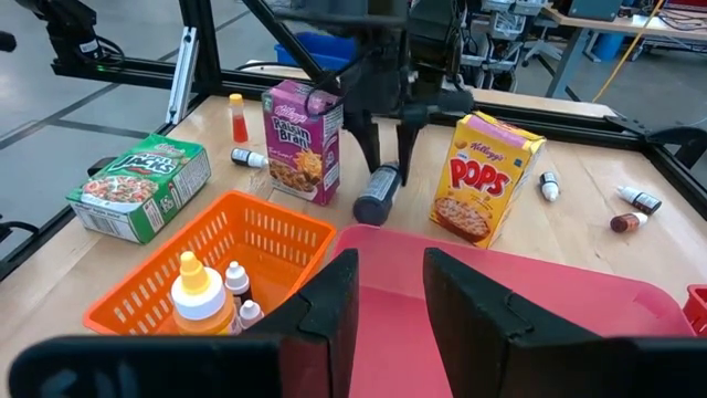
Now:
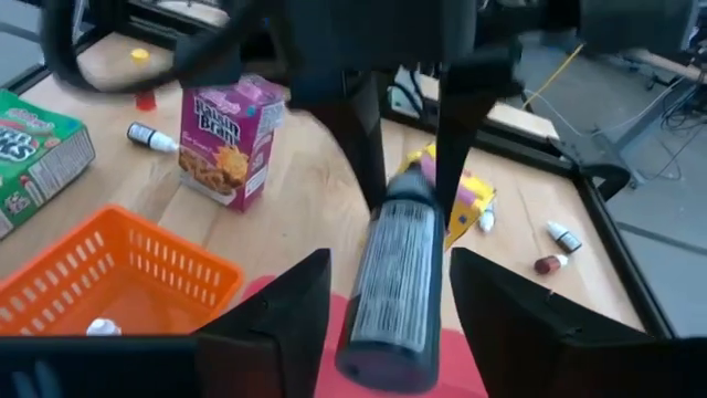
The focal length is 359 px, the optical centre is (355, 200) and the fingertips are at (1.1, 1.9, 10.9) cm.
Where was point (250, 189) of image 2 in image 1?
[327, 184]
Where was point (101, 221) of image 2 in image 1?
[225, 203]
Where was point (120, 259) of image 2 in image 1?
[238, 237]
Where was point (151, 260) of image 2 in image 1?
[262, 234]
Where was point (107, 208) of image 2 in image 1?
[228, 193]
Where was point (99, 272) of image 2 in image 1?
[225, 247]
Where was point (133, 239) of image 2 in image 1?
[247, 217]
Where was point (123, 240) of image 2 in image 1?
[240, 220]
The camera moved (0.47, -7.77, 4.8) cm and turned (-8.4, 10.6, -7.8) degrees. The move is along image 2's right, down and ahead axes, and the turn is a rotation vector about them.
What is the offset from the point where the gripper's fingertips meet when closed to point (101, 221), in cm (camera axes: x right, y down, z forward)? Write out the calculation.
Match in image 1: (225, 203)
Lens distortion: small
Without the rotation = (225, 203) rotated by (8.4, -10.6, 7.8) degrees = (146, 123)
Parallax in y = 123 - 221 = -98 px
Pixels from centre = 123 - 200 = -77 px
Depth = (focal length * move down - pixels from centre * move ahead) / parallax = (359 * (-7.77) - (-77) * 4.8) / (-98) = (-2789.43 - (-369.6)) / (-98) = -2419.83 / (-98) = 24.7 cm
Right of the camera ≈ -17.7 cm
Down from the camera ≈ 1.4 cm
From the fingertips = (right, down, depth) - fingertips = (-17.7, 1.4, 24.7) - (1.1, 1.9, 10.9) = (-18.8, -0.5, 13.8) cm
Between the fingers? no
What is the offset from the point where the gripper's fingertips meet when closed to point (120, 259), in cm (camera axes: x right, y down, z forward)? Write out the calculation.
Match in image 1: (238, 237)
Lens distortion: small
Without the rotation = (238, 237) rotated by (8.4, -10.6, 7.8) degrees = (158, 163)
Parallax in y = 163 - 259 = -96 px
Pixels from centre = 163 - 200 = -37 px
Depth = (focal length * move down - pixels from centre * move ahead) / parallax = (359 * (-7.77) - (-37) * 4.8) / (-96) = (-2789.43 - (-177.6)) / (-96) = -2611.83 / (-96) = 27.2 cm
Right of the camera ≈ -18.0 cm
Down from the camera ≈ 4.5 cm
From the fingertips = (right, down, depth) - fingertips = (-18.0, 4.5, 27.2) - (1.1, 1.9, 10.9) = (-19.1, 2.6, 16.3) cm
Between the fingers? no
